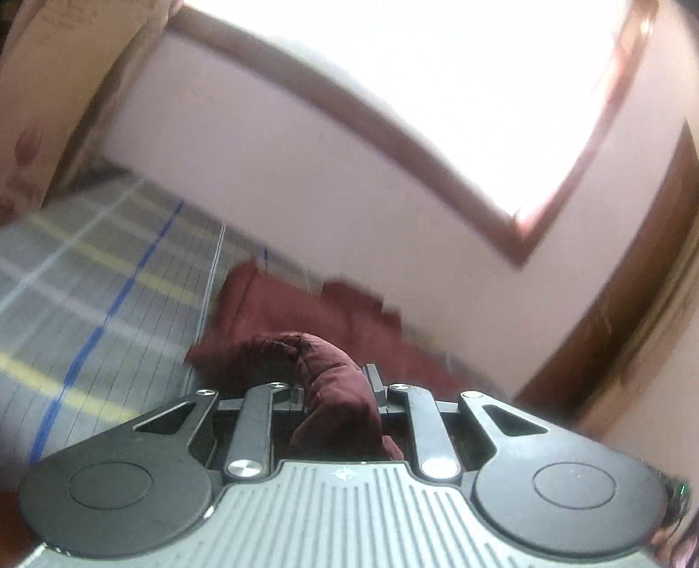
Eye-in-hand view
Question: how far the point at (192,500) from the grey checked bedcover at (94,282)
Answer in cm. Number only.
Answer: 41.0

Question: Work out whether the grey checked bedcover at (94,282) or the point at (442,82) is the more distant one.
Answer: point at (442,82)

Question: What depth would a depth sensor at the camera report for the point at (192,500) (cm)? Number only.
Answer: 4.6

